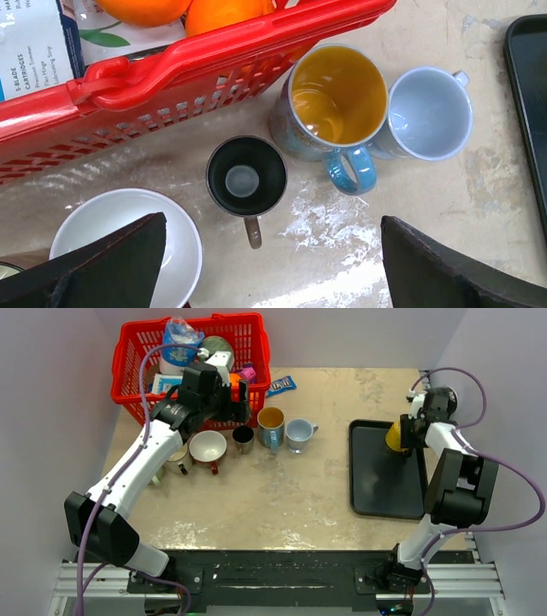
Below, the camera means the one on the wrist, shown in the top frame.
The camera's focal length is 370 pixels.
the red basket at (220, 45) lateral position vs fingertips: Left by 0.02 metres
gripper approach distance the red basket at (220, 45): 0.06 metres
